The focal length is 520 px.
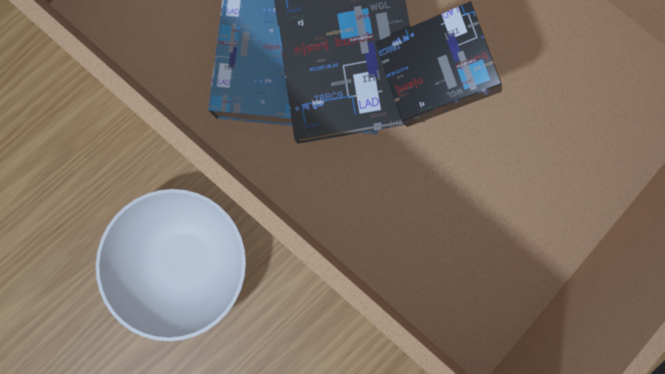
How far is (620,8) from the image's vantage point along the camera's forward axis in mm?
523

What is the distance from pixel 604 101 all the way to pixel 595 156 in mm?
57

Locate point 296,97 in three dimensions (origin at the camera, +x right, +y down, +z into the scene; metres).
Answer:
(-0.032, -0.080, 0.463)

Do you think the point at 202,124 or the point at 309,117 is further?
the point at 202,124

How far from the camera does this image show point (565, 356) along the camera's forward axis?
401 millimetres

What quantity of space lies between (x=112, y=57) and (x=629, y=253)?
520 millimetres

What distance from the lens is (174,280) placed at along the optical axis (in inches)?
19.83

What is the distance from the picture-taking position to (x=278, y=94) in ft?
1.598

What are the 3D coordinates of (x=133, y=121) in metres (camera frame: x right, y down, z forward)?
(-0.202, -0.067, 0.524)

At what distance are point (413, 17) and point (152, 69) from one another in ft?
0.889

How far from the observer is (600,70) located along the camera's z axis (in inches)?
20.43

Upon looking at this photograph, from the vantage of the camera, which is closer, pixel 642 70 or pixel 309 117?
pixel 309 117

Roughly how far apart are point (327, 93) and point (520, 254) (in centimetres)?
24.3

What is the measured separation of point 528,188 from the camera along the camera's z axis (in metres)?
0.508

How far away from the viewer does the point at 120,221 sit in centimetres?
47.7

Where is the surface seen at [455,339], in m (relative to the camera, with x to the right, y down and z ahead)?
(0.118, 0.146, 0.495)

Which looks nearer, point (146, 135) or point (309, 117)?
point (309, 117)

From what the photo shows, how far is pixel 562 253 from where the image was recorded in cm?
50.1

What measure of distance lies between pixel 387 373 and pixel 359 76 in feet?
0.922

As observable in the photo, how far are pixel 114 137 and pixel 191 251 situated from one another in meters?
0.141

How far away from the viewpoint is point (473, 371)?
49.2 cm
